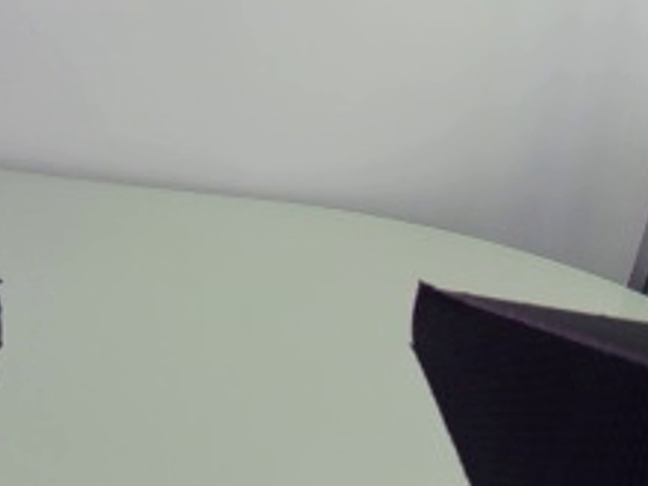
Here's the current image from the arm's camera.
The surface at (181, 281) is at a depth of 0.561 m.
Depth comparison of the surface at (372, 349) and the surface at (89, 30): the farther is the surface at (89, 30).
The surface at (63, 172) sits 0.767 m from the camera.
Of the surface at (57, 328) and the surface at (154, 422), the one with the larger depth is the surface at (57, 328).
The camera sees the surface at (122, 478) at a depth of 0.328 m.
